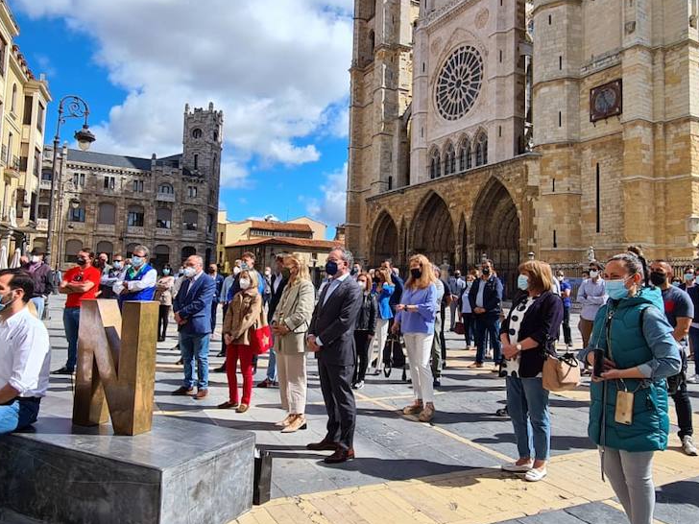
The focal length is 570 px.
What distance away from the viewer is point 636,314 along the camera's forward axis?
3.15 meters

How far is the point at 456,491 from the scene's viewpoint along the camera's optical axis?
403 cm

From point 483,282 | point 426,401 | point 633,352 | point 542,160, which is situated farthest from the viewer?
point 542,160

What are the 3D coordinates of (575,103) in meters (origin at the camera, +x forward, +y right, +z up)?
(25.56, 10.27, 7.23)

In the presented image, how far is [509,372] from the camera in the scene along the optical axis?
455 cm

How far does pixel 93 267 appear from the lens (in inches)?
296

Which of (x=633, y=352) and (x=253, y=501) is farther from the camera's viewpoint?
(x=253, y=501)

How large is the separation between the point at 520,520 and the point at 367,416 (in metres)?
2.80

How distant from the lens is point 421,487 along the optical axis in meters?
4.11

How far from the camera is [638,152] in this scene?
22.5 m

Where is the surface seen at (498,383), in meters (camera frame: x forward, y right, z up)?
(8.35, 2.17, -1.75)

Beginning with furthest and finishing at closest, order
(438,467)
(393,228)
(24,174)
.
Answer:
(393,228)
(24,174)
(438,467)

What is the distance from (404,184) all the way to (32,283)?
113 feet

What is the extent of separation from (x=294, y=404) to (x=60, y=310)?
17.3m

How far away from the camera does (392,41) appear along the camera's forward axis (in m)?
37.8

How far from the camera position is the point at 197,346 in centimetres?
684

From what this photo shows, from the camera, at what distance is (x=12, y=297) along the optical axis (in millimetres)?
3698

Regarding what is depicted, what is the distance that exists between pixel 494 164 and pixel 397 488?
2601cm

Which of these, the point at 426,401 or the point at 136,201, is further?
the point at 136,201

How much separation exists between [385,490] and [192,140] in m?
65.2

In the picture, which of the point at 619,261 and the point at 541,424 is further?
the point at 541,424

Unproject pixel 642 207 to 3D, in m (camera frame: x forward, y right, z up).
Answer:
(22.27, 11.53, 2.15)

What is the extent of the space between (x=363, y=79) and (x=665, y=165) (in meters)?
23.2
